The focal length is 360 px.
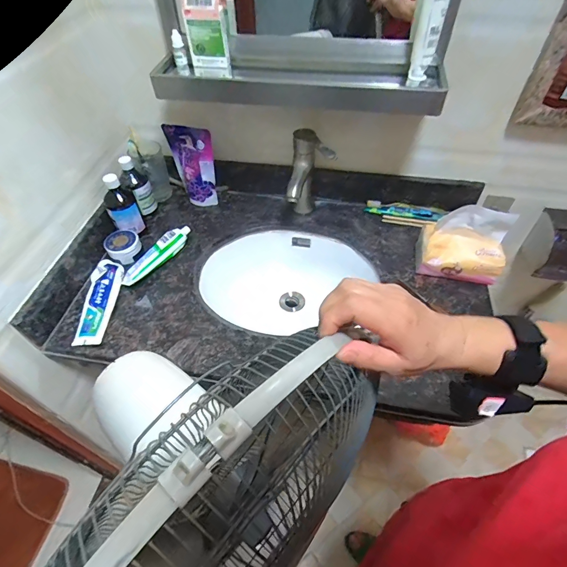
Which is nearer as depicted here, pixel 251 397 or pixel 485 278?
pixel 251 397

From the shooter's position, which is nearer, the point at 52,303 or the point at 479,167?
the point at 52,303

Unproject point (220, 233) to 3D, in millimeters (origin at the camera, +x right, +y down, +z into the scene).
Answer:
(-151, -119, 869)

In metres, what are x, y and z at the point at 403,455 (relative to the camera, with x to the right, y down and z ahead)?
(0.474, 0.678, 1.432)

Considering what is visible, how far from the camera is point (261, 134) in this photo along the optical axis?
2.710 ft

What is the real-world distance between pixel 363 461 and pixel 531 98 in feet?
4.110

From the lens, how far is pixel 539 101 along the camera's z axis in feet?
2.248

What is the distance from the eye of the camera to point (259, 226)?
0.877 meters

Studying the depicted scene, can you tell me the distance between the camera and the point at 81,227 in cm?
73.6

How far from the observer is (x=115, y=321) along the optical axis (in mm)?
683

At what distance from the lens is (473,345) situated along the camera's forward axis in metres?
0.308

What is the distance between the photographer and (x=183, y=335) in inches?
25.90

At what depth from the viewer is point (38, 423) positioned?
2.646 feet

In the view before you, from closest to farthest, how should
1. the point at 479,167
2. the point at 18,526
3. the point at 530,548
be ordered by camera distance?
the point at 530,548 < the point at 479,167 < the point at 18,526

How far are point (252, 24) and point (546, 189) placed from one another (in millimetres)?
1684

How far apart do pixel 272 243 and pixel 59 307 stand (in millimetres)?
474

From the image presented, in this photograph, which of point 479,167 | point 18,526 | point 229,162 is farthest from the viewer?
point 18,526

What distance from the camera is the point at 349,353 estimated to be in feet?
0.915

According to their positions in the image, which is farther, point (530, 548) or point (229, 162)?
point (229, 162)

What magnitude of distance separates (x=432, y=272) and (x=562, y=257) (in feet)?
1.083

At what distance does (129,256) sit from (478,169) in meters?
0.790

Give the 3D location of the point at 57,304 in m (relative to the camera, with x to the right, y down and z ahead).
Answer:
(-0.424, 0.040, 0.681)

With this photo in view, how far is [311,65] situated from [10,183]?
0.581 metres
